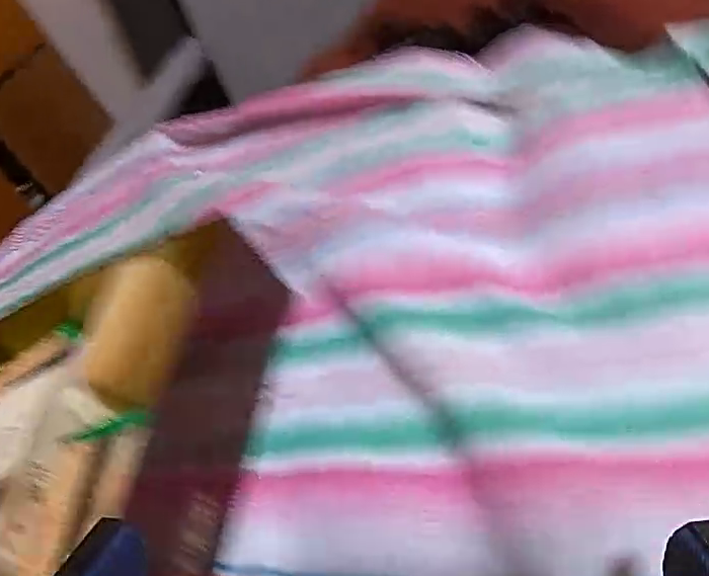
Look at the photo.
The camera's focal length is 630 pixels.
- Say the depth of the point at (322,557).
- Around 18.3 cm.
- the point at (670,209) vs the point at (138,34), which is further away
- The point at (138,34) is further.
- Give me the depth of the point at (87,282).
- 33.0 cm from the camera.
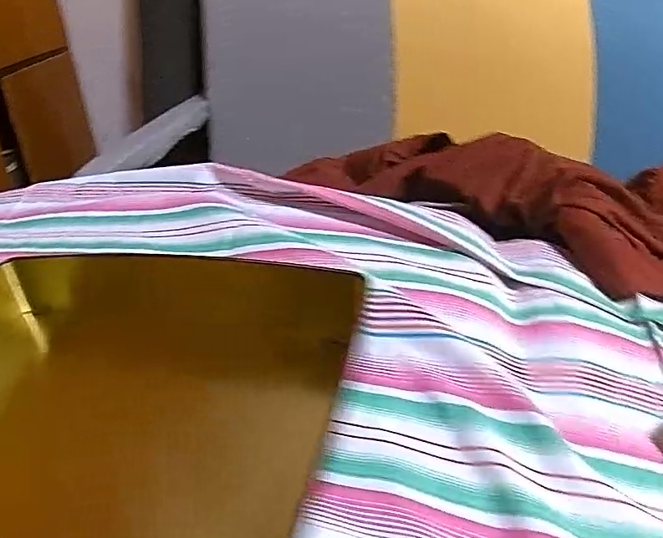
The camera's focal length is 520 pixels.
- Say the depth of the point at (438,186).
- Around 48.2 cm.
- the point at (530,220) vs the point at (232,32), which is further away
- The point at (232,32) is further.
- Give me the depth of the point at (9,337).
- 32.4 cm from the camera.
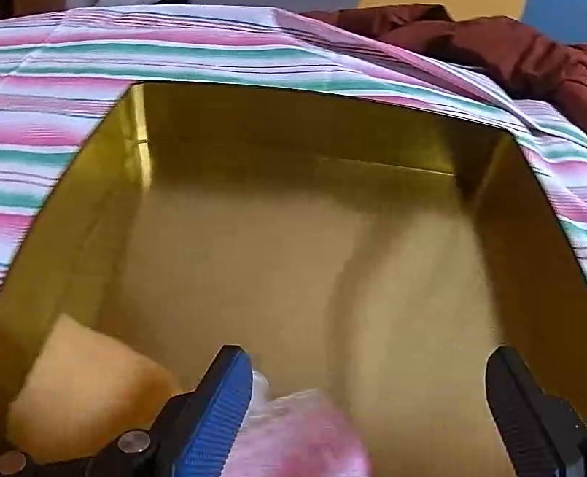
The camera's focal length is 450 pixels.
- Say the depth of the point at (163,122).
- Around 30.2 cm.
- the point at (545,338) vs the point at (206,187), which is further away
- The point at (206,187) is further.
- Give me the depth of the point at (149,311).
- 22.2 cm from the camera.
